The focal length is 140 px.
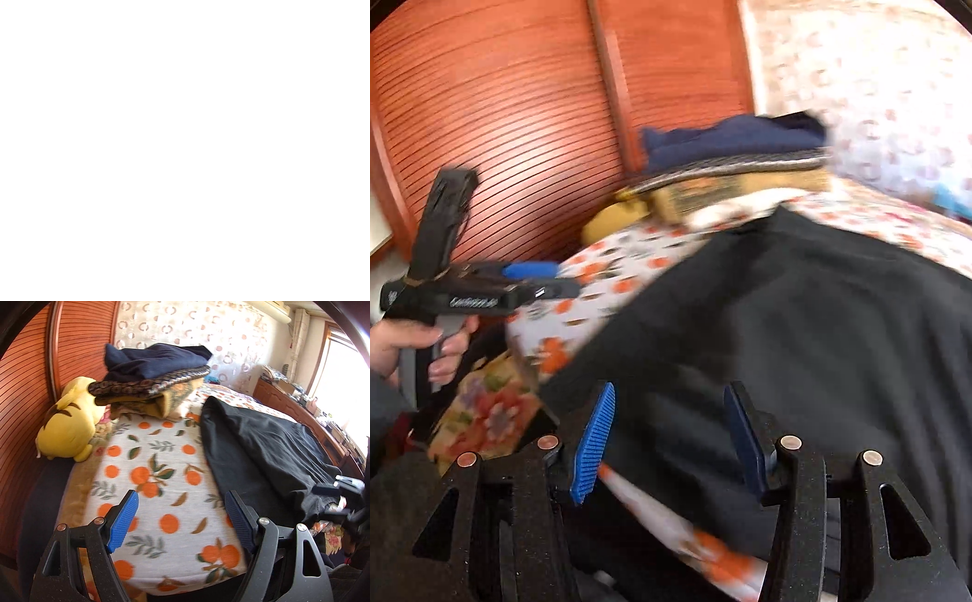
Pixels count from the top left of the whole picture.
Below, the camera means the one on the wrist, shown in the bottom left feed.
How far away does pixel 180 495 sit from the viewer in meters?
0.162

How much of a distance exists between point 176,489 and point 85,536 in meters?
0.121

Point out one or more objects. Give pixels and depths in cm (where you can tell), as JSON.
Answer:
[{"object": "black garment", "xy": [261, 449], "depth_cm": 22.9}, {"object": "slatted wooden door", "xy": [30, 377]}, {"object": "yellow plush toy", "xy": [69, 423], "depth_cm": 33.9}]

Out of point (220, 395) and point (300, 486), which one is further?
point (220, 395)

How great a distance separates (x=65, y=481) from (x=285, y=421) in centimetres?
77.2

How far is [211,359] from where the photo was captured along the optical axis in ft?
5.551

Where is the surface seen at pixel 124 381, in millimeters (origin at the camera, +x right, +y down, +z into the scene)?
(-94, -122, 200)

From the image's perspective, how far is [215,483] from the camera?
0.182 meters

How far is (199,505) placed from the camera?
0.157m

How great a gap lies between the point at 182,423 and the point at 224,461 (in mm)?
102

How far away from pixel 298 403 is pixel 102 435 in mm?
2031

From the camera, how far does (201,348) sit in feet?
1.052

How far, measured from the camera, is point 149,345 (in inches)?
58.02

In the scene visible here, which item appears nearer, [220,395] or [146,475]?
[146,475]

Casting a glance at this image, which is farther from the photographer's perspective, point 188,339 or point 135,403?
point 188,339

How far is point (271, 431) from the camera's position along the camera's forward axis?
0.980 feet

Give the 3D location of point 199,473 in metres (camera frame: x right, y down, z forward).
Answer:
(0.024, 0.022, 0.189)

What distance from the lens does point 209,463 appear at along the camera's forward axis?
20.1 centimetres
